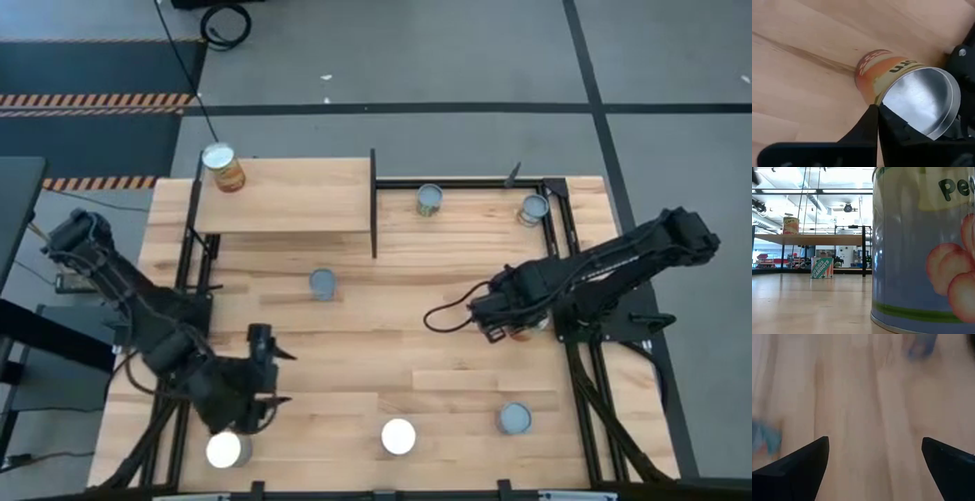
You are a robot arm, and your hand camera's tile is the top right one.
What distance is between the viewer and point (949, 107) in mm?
142

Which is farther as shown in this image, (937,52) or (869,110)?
(937,52)

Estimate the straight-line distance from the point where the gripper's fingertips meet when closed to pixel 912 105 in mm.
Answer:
44

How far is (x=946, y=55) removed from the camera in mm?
212

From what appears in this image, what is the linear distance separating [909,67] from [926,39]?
10.5 cm

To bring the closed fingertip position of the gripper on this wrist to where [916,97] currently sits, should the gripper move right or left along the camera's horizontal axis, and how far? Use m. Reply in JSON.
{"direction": "right", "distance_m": 0.036}

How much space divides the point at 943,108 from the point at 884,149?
89mm

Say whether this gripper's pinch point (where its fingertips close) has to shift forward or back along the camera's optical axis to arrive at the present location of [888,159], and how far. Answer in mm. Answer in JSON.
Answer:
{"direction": "back", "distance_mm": 33}

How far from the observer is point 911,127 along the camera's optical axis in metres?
0.071

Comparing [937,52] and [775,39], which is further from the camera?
[937,52]

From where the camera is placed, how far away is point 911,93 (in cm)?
13.4

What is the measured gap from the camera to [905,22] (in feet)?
0.608

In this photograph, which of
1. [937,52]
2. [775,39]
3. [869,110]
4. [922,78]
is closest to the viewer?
[869,110]

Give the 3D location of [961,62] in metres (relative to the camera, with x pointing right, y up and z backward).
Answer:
(0.125, 0.027, -0.189)

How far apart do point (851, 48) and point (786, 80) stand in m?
0.086

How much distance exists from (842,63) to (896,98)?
8.6 centimetres

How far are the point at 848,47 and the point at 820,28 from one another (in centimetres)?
3.7

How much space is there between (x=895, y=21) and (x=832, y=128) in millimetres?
166

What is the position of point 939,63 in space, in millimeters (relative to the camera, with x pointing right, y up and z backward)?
(108, 28, -214)

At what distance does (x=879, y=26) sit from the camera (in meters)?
0.181

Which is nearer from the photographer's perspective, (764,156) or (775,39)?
(764,156)

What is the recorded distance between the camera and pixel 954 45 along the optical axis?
20.9 centimetres

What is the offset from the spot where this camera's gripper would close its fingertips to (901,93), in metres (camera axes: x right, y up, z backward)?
(0.022, 0.011, -0.023)

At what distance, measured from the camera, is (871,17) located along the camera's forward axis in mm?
176

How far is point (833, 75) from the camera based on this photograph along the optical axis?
190 mm

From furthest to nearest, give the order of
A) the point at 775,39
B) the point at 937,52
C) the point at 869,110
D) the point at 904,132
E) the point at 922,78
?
the point at 937,52 → the point at 775,39 → the point at 922,78 → the point at 869,110 → the point at 904,132

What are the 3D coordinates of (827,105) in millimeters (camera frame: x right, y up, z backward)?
(-49, -29, -202)
